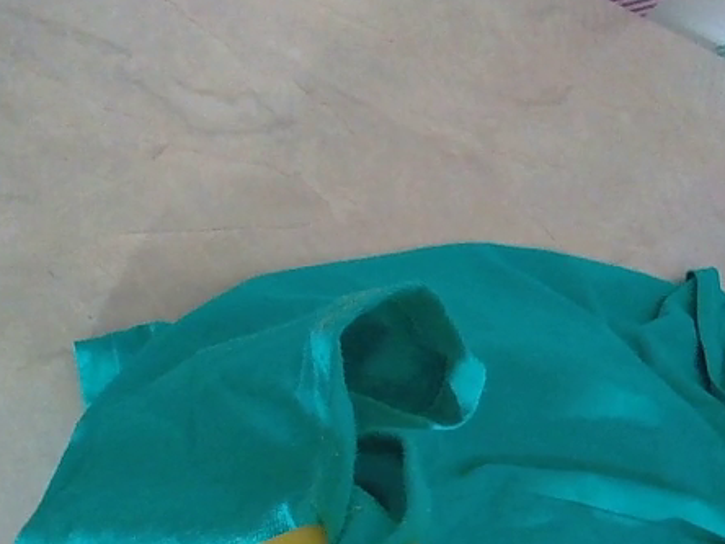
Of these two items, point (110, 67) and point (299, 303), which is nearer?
point (299, 303)

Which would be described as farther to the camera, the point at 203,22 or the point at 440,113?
the point at 440,113

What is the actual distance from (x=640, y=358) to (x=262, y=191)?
257mm

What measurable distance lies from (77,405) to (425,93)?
296 millimetres

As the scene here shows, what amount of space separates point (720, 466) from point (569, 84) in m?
0.296

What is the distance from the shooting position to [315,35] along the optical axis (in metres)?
0.421

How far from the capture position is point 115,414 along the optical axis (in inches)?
9.06

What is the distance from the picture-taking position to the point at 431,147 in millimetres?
427

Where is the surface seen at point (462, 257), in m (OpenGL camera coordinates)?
(0.060, 0.008, -0.391)

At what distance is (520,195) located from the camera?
445 mm

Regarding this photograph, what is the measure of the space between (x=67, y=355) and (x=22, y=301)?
0.032 meters

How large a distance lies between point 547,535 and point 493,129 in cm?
26.9

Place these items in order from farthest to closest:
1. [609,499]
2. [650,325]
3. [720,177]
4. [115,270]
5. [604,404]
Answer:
1. [720,177]
2. [650,325]
3. [604,404]
4. [609,499]
5. [115,270]

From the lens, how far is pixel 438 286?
0.372 metres

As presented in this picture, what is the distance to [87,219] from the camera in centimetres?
31.2

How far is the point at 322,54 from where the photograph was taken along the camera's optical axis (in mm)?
417

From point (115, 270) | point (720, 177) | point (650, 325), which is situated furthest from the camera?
point (720, 177)

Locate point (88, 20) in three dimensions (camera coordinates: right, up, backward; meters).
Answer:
(-0.150, 0.138, -0.354)

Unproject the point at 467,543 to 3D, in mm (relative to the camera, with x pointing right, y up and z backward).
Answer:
(51, -132, -305)

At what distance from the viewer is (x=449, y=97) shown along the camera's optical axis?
45.1 centimetres

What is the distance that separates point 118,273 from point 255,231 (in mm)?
77

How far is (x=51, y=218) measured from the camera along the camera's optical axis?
30.5 centimetres

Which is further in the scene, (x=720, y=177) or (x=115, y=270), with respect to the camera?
(x=720, y=177)
